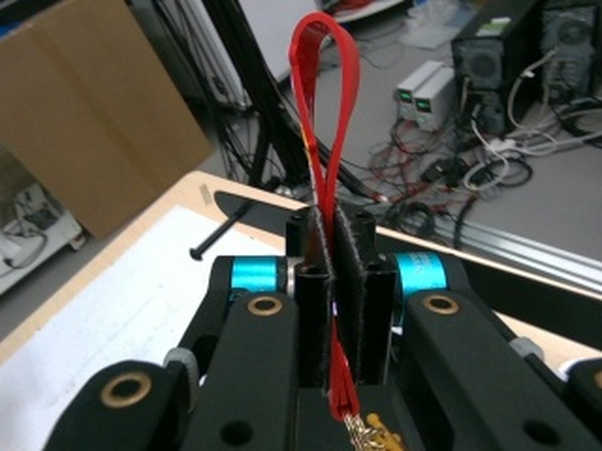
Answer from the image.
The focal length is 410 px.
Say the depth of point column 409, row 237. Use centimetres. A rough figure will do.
44 centimetres.
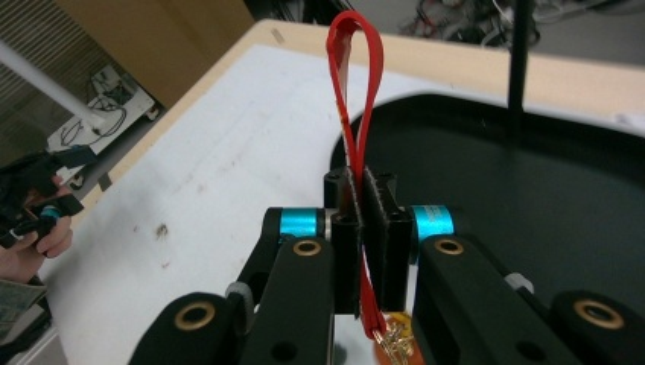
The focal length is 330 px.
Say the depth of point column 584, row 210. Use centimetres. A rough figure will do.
26 centimetres.
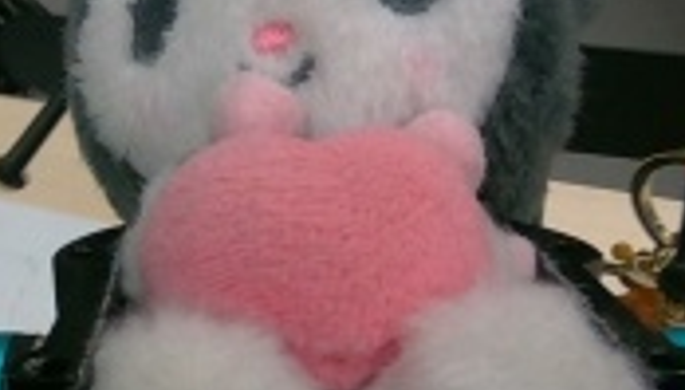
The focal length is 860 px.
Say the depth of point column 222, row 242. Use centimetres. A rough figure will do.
7 centimetres.
